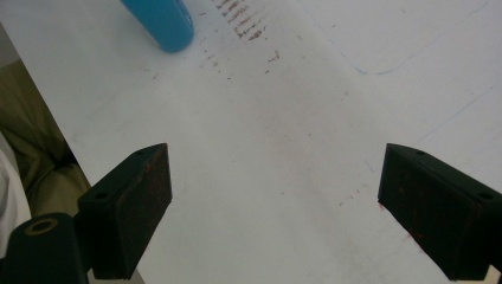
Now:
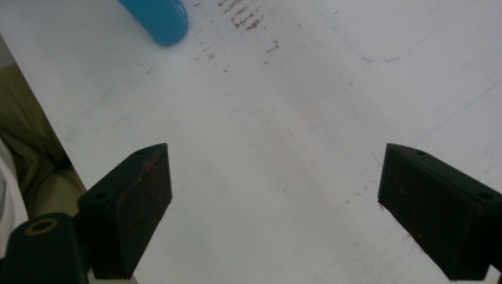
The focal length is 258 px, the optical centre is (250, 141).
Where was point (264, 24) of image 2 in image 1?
[266, 35]
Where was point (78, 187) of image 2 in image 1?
[80, 186]
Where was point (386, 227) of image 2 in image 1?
[376, 228]
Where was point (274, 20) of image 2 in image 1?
[275, 31]
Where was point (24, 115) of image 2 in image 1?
[26, 114]
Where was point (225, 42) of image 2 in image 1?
[228, 50]
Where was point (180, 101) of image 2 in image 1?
[184, 106]
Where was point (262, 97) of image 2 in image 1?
[263, 104]
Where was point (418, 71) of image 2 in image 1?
[408, 84]
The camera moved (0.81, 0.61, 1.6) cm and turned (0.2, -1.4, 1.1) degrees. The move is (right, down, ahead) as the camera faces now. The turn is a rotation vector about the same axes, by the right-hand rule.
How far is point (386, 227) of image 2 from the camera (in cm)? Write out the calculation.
In image 1: (376, 228)
Lens distortion: small
Without the rotation = (376, 228) rotated by (-0.2, 1.4, -1.1) degrees = (386, 228)
Disparity in y = 228 - 227 = 1 px, too small to triangulate
Depth by eye ≈ 24.5 cm
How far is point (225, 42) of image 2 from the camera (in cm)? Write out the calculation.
In image 1: (228, 50)
Lens distortion: small
Without the rotation = (228, 50) rotated by (-0.2, 1.4, -1.1) degrees = (233, 52)
Disparity in y = 52 - 42 = 10 px
Pixels from centre = 52 - 141 = -89 px
Depth = (focal length * move down - pixels from centre * move ahead) / disparity = (258 * 0.61 - (-89) * 1.6) / 10 = (157.38 - (-142.4)) / 10 = 299.78 / 10 = 30.0 cm
